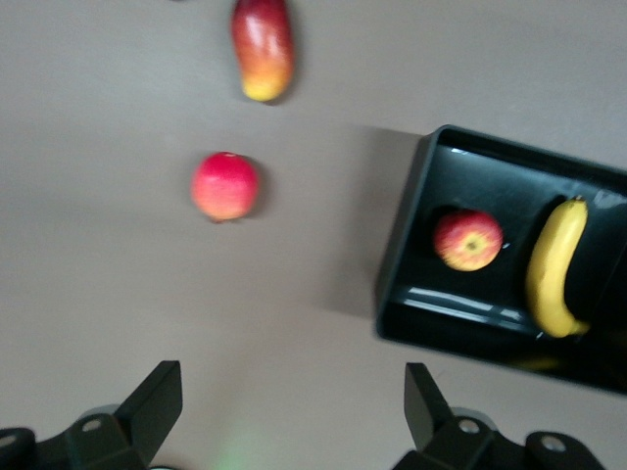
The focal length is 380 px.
Depth reading at point [340, 322], in inches?
21

What depth does the camera see point [55, 27] at, in inches?
18

Length of the straight line joining point [340, 322] and point [251, 445], in inches?
10

Find the distance between point [85, 358] and the camera. Report lengths in inches.
23

Point [334, 80] is how far from the camera, in inches?
18

Measured from the camera, is point [77, 143] farther than point [251, 445]? (Y/N)
N.

Can you tell how far point [586, 185] is from the camera, in inches?
19

distance point [334, 80] and point [85, 358]
Report lengths in inches.
21

